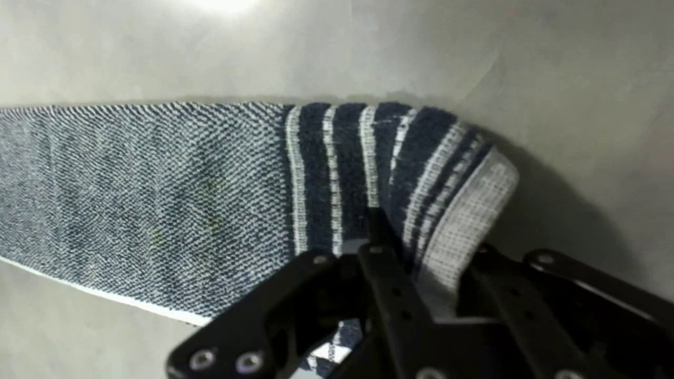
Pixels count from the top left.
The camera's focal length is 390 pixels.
Identify whichever of the spot at <625, 84> and the spot at <139, 241> lies farther from the camera.
The spot at <139, 241>.
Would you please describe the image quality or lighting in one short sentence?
The image is slightly soft and grainy, with a bright glare near the top left.
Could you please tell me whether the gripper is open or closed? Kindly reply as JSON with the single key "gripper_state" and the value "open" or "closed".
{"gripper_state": "closed"}
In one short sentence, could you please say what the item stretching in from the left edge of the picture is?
It is a dark blue and white woven cloth, which looks like a towel.
Okay, the spot at <77, 236> versus the spot at <438, 70>: which one's closer to the camera?
The spot at <438, 70>.
distance camera the grey towel at <468, 210>
12.6 cm.
